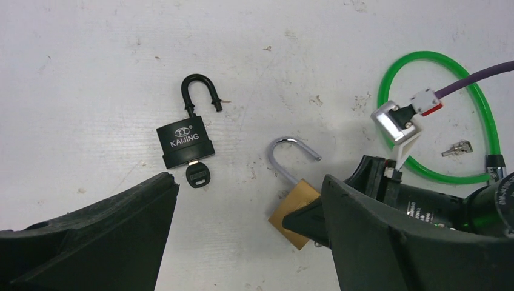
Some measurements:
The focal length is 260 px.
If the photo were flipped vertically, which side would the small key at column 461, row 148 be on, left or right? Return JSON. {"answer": "right"}
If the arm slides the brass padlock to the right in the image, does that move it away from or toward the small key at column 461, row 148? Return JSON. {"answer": "toward"}
